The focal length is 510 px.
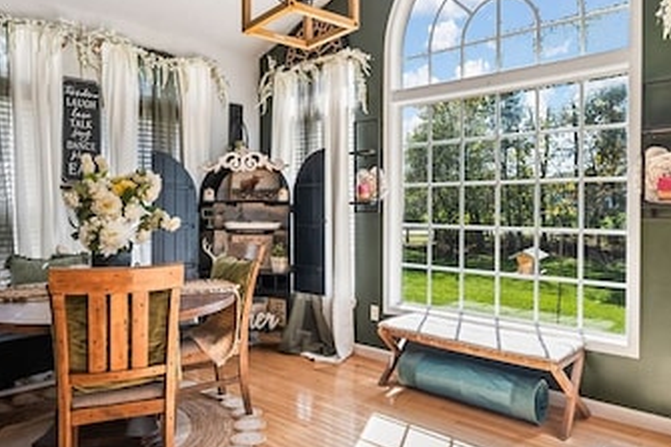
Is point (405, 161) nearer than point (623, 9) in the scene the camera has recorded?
No

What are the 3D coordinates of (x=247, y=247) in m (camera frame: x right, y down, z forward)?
(-0.75, 0.20, 4.35)

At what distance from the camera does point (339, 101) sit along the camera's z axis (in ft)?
13.6

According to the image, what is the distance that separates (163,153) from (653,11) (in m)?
3.57

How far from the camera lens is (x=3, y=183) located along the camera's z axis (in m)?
3.48

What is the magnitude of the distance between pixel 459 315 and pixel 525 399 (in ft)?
2.96

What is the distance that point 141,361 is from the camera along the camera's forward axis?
2.09 meters

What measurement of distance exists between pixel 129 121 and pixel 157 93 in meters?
0.38

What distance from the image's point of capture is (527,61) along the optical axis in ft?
11.0

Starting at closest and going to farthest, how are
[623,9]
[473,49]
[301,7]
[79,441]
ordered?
[301,7]
[79,441]
[623,9]
[473,49]

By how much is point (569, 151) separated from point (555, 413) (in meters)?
1.60

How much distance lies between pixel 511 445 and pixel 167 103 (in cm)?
362

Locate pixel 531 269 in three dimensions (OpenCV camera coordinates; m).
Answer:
(1.30, 0.30, 3.39)

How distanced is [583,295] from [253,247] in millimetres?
2470

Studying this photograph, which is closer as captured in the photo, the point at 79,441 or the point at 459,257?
the point at 79,441

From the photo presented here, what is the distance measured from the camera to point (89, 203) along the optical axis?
256cm

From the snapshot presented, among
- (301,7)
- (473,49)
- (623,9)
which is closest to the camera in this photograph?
(301,7)

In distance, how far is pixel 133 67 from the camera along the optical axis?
408cm

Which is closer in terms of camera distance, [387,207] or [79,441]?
[79,441]

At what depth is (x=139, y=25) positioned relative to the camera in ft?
13.8

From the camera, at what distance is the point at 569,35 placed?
316 centimetres

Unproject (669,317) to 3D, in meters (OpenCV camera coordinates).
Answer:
(1.81, 0.51, 2.78)

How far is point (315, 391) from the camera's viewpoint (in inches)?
135
